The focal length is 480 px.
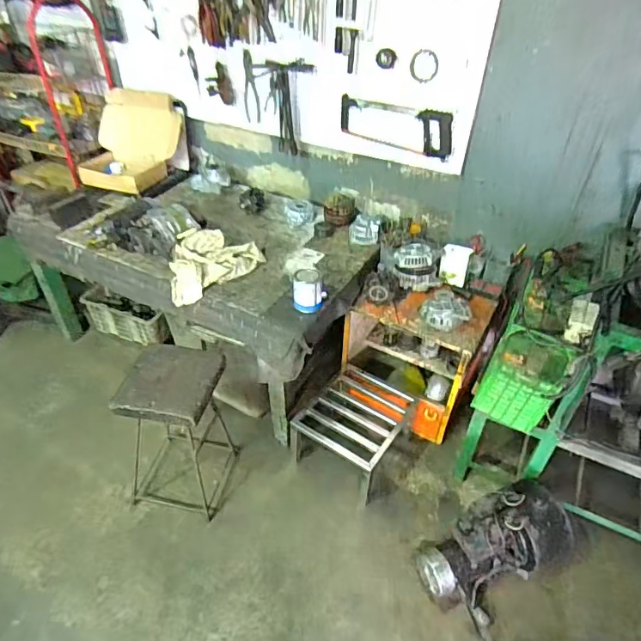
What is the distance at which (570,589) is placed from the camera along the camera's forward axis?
1.34 meters

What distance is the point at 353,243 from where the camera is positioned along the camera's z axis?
1743 mm

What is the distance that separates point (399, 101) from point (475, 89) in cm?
23.2

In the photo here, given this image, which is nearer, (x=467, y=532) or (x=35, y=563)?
(x=467, y=532)

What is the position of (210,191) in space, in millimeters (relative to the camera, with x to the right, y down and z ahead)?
(-469, -553, 2046)

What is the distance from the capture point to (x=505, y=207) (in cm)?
161.2

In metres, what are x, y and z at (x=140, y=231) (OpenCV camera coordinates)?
(-0.581, -0.287, 1.544)

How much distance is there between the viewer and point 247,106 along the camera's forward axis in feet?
6.03

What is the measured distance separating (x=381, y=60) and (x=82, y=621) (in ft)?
5.92

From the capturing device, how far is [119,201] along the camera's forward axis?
184.8 centimetres

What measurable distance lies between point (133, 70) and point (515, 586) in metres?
2.29

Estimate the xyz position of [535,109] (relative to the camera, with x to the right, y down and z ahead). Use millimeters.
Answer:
(640, -627, 1423)

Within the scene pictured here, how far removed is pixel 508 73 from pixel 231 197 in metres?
1.11

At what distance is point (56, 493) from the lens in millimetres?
1619

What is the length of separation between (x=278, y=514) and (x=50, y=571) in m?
0.66

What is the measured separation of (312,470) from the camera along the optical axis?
1650mm

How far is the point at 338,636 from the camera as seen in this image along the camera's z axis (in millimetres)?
1256

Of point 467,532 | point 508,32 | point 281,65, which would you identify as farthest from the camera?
point 281,65

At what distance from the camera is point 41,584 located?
133.0cm

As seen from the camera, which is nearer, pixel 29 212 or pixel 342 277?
pixel 342 277

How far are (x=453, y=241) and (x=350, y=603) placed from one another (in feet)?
3.97

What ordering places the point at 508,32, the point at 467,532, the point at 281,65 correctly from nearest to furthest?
the point at 467,532 → the point at 508,32 → the point at 281,65

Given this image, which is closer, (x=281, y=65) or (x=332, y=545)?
(x=332, y=545)
